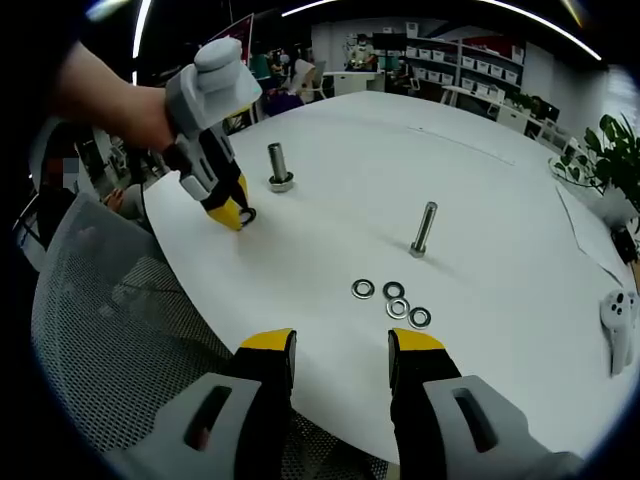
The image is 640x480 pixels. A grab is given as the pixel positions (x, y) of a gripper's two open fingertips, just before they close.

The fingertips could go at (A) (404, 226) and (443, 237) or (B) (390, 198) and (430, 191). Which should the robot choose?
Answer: A

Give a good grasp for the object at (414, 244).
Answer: [[411, 234], [436, 226]]

